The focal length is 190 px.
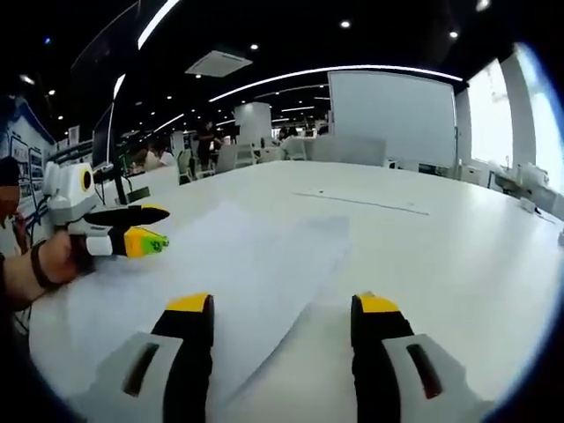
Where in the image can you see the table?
(458, 247)

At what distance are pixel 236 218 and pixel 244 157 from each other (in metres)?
3.364

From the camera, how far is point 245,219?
294mm

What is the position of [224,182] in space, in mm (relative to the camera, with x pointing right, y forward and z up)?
(-194, 595, 106)

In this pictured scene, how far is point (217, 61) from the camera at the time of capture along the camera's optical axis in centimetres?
219.6

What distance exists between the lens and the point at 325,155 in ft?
3.479

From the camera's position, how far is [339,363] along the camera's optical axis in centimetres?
8.0

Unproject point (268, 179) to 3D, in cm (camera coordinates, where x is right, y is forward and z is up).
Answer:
(-4.5, 58.8, 11.3)

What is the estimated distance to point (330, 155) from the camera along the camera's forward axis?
104.1 centimetres

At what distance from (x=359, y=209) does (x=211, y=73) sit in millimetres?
3901

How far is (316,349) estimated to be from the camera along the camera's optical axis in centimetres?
9.2

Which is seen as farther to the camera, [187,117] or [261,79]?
[187,117]

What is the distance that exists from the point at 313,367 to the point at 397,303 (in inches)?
3.33

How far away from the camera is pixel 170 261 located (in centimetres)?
18.7

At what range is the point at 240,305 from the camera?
0.132m

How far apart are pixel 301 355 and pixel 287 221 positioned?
0.664 feet

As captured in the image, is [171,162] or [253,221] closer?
[253,221]

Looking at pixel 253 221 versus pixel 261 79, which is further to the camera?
pixel 261 79
